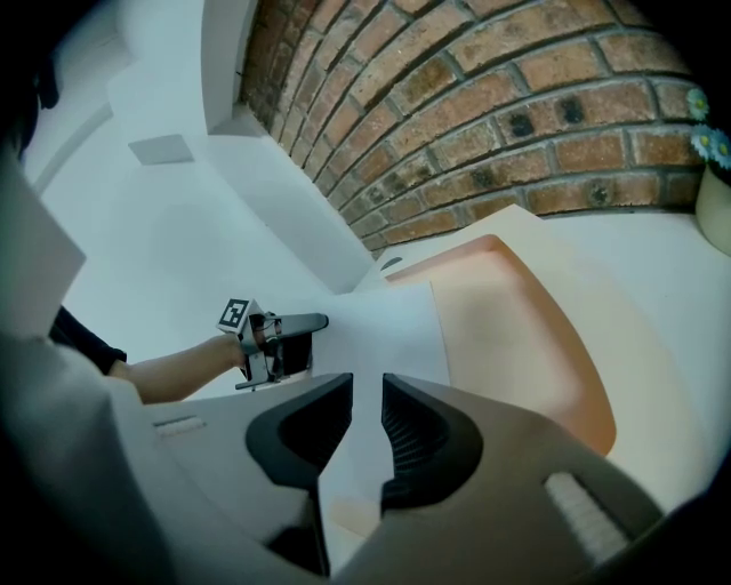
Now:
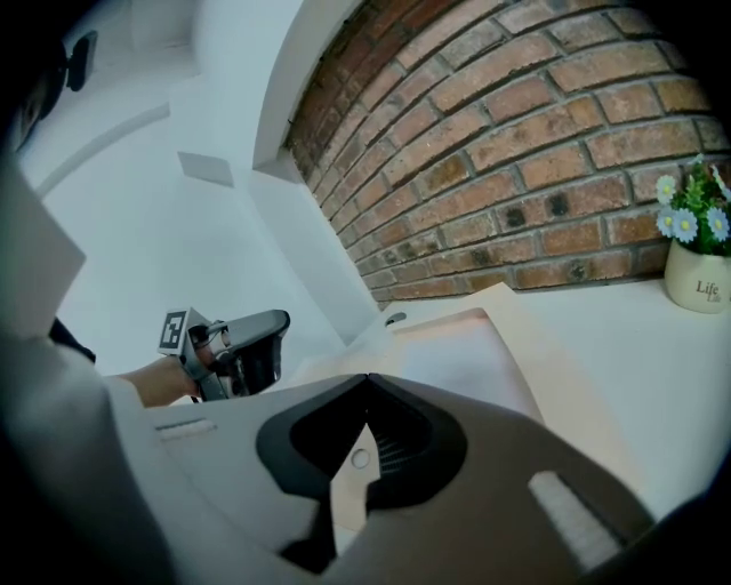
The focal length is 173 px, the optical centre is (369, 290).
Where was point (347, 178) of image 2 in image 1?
[312, 113]
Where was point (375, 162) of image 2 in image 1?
[339, 86]
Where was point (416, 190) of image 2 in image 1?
[394, 106]
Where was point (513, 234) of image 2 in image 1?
[520, 147]
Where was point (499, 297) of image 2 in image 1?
[514, 217]
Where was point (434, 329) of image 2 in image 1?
[436, 268]
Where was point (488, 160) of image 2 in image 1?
[477, 59]
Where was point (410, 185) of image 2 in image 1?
[386, 102]
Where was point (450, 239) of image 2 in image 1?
[444, 159]
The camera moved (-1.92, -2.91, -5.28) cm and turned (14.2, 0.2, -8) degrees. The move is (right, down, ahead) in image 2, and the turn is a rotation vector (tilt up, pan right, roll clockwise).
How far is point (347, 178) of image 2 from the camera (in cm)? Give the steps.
Match in image 1: (312, 113)
Lens distortion: too large to triangulate
Depth: about 42.3 cm
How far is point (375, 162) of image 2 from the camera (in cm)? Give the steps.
Match in image 1: (339, 86)
Lens distortion: too large to triangulate
Depth: about 34.5 cm
